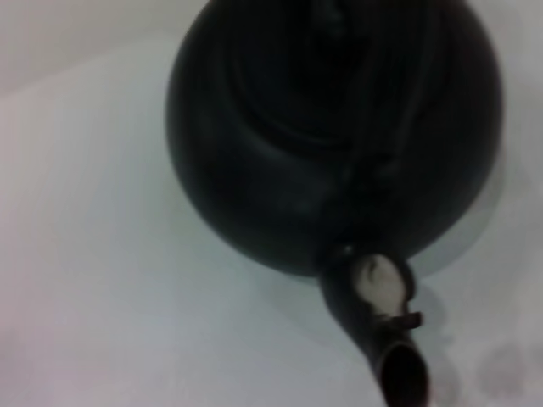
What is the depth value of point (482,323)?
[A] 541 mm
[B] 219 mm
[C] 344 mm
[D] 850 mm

[B]

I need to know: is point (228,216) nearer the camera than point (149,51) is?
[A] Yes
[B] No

[A]

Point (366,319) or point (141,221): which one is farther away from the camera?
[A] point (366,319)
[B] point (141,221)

[B]

